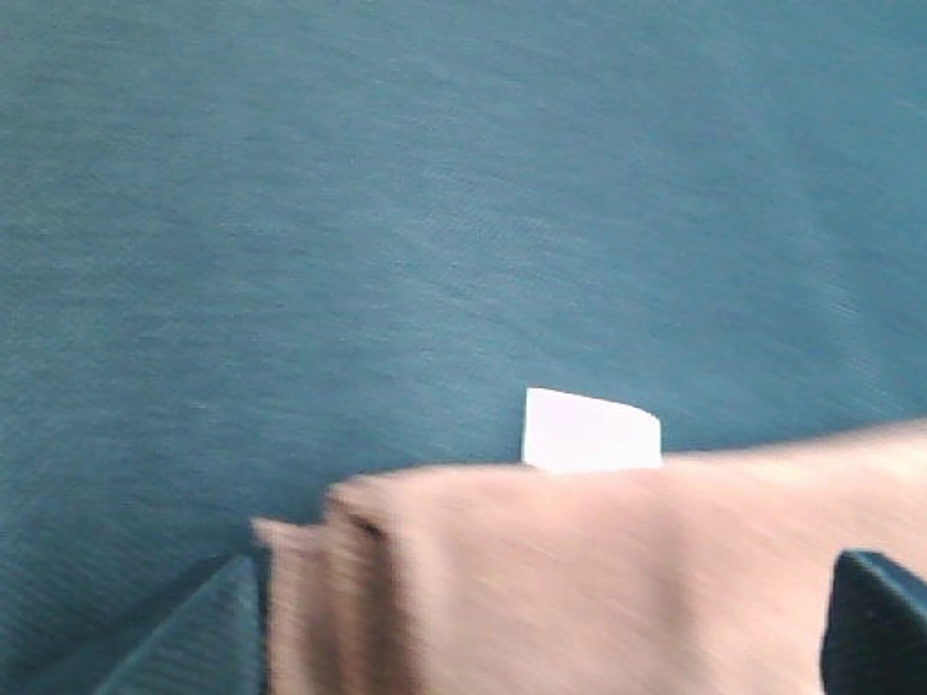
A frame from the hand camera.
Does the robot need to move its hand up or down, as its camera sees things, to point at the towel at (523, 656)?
Down.
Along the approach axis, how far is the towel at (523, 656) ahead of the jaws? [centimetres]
~3.6 cm.
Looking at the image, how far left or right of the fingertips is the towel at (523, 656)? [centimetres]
Left: 0.3 cm.
